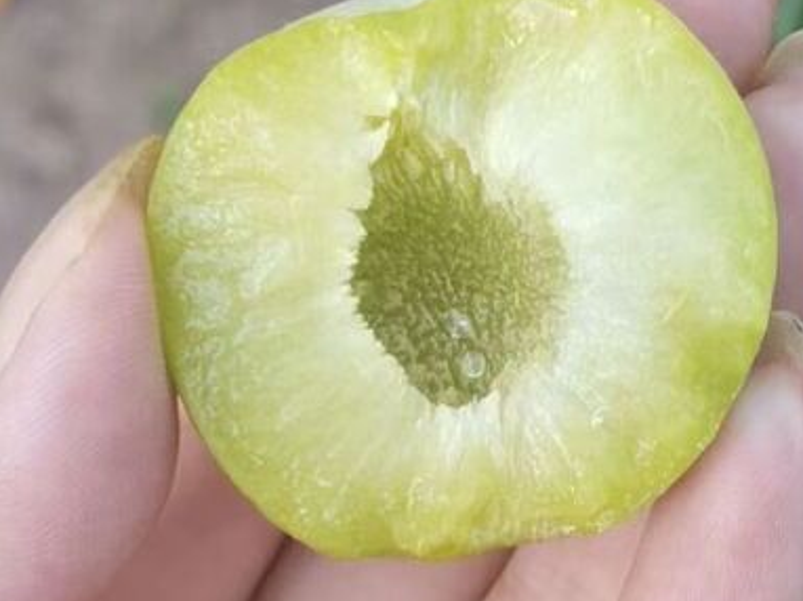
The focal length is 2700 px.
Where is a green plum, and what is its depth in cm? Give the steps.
Pixel: (463, 259)
Opposite edges: (177, 385), (753, 133)
Size in pixels = sqrt((753 - 177)^2 + (385 - 133)^2) = 629 px
Physical size ≈ 4.3 cm
Depth = focal length * physical size / size in pixels = 2700 * 4.3 / 629 = 18.5 cm
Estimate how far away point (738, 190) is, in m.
0.182
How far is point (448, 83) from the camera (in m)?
0.187
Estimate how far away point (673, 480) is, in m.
0.183
